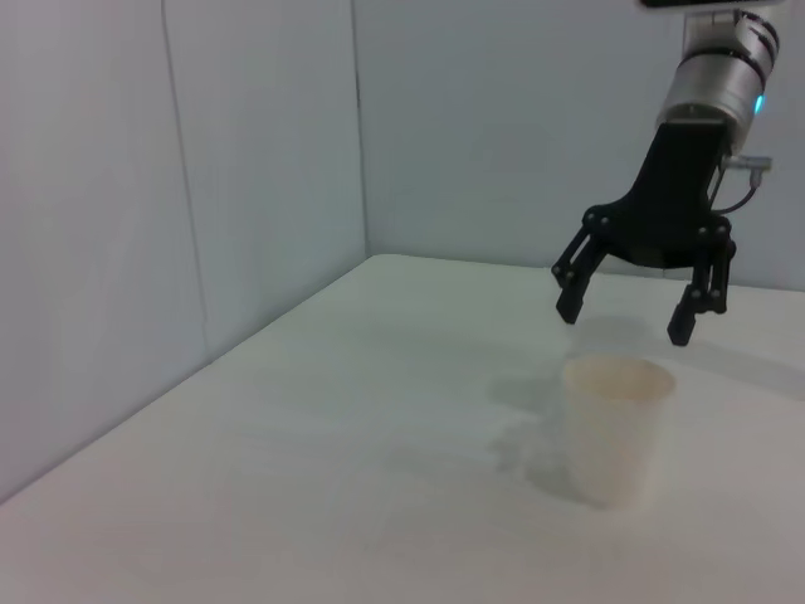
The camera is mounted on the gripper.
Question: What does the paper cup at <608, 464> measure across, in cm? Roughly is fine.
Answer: 5 centimetres

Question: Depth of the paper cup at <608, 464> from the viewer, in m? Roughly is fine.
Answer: 0.47 metres

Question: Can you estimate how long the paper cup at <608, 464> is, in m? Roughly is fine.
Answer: 0.09 metres

